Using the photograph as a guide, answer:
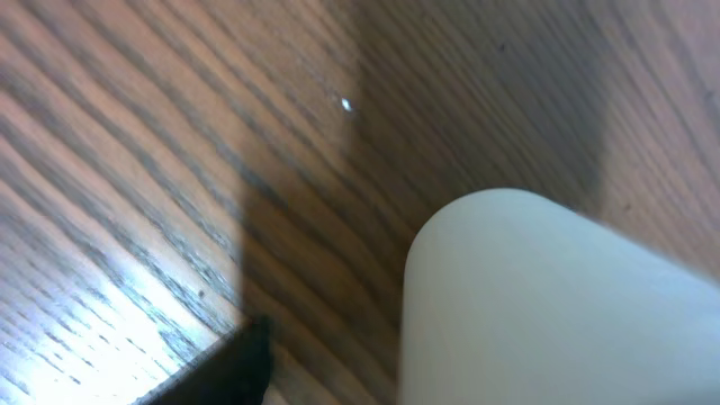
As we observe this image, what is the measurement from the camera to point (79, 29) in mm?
101

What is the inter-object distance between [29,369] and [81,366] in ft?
0.040

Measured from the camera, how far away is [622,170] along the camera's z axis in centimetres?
15.4

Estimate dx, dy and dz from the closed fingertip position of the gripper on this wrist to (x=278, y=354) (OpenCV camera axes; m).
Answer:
(-0.027, 0.016, 0.024)

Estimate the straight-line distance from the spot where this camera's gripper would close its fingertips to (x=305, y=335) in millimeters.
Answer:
33

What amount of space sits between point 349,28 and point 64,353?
0.428 ft

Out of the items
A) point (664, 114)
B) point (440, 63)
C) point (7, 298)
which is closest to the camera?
point (7, 298)

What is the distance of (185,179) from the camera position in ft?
0.360

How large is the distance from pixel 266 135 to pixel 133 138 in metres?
0.038

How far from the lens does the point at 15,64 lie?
9.8 cm

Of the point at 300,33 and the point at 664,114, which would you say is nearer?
the point at 300,33

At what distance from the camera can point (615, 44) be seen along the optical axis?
0.151 m

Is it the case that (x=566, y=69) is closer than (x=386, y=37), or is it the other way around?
(x=386, y=37)

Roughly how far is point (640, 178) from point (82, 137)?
207 millimetres

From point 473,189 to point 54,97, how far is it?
133mm

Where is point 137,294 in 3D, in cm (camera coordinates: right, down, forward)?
(-6.7, 2.7, 10.7)

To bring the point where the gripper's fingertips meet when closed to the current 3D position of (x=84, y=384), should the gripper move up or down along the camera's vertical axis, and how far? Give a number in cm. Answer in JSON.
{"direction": "down", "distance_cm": 1.9}

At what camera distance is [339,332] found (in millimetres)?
124

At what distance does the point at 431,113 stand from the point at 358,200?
0.134ft

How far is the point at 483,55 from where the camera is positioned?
0.135m

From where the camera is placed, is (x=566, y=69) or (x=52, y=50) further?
(x=566, y=69)

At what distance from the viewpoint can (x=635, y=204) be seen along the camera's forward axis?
15.7cm

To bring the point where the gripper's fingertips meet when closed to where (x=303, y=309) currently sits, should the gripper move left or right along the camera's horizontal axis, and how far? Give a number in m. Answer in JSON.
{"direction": "left", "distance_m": 0.019}

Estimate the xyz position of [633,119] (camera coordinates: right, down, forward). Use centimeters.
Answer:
(11.6, -3.6, 15.5)

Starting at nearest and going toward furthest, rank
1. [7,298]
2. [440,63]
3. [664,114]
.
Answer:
1. [7,298]
2. [440,63]
3. [664,114]

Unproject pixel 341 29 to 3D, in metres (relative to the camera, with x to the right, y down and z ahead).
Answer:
(-0.007, -0.057, 0.120)

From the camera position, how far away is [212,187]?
0.112 m
